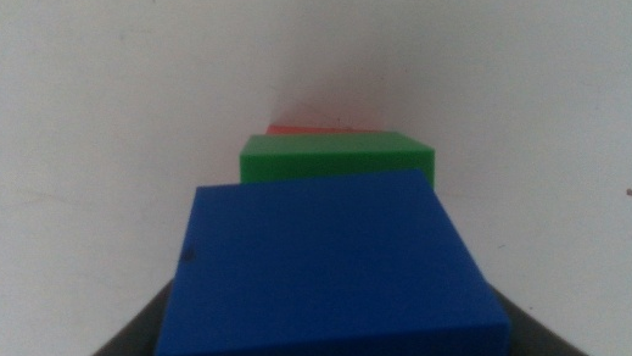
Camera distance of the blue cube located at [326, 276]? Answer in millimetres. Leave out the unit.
99
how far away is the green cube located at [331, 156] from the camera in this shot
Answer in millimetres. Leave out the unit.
142
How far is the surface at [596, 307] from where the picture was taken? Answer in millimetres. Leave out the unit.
256
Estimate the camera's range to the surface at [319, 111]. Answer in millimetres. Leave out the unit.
228
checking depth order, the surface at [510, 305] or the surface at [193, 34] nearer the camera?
surface at [510, 305]
